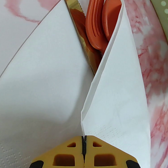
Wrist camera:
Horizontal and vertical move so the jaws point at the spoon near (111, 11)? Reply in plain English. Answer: Move 0.030 m to the right and 0.070 m up.
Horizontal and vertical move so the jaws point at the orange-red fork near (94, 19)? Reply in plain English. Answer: Move 0.015 m to the right and 0.064 m up.
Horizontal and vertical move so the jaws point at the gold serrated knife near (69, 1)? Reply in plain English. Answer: Move 0.003 m to the left and 0.078 m up.
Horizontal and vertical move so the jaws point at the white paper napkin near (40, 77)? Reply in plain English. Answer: Move 0.020 m to the left and 0.038 m up.
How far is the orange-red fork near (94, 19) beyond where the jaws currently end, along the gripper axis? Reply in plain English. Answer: That'd be 0.054 m.
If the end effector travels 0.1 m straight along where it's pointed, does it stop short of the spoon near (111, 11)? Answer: No.
